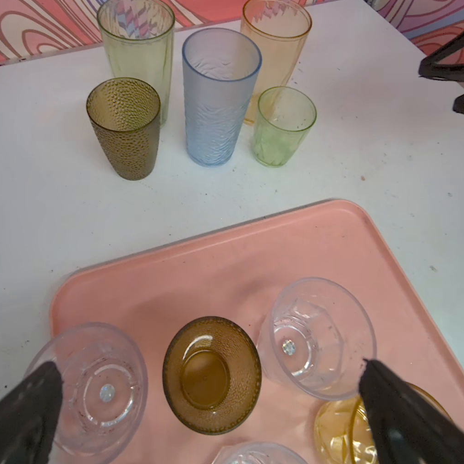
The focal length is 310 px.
### If a robot asked for the rightmost of the tall blue-grey tumbler at pixel (221, 57) and the amber tumbler at pixel (123, 106) picked the tall blue-grey tumbler at pixel (221, 57), did it make a mistake?
(A) no (B) yes
(A) no

### In image coordinates where x increases rightward, what sign, negative or positive, does the horizontal displacement from the tall blue-grey tumbler at pixel (221, 57) to the amber tumbler at pixel (123, 106) have?
(A) positive (B) negative
(B) negative

### Should someone behind the camera, looking the same way, grab the pink tray at pixel (148, 292) with their right or left hand to avoid reaching across their body?
(A) right (B) left
(B) left

